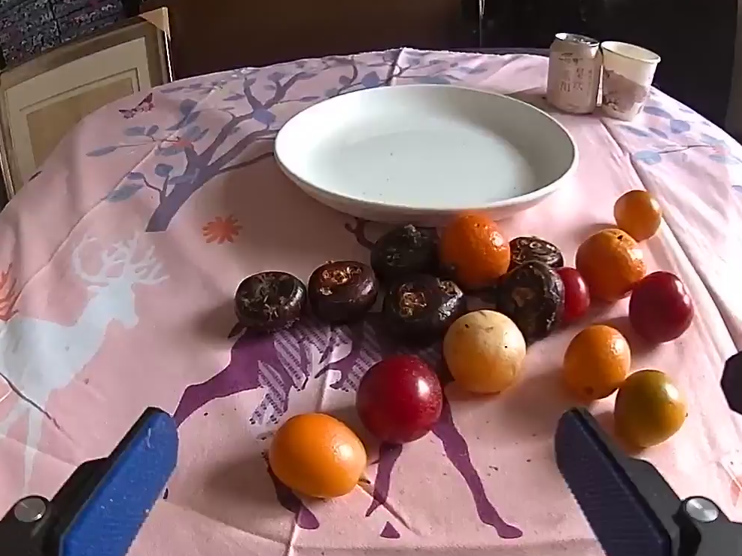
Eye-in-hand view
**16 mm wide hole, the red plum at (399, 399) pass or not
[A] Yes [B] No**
B

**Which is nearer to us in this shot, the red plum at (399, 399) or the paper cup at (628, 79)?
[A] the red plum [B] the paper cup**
A

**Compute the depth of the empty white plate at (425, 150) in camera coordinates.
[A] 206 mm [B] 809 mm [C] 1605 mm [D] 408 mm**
D

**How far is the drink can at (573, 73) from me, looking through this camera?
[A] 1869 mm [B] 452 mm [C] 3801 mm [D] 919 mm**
B

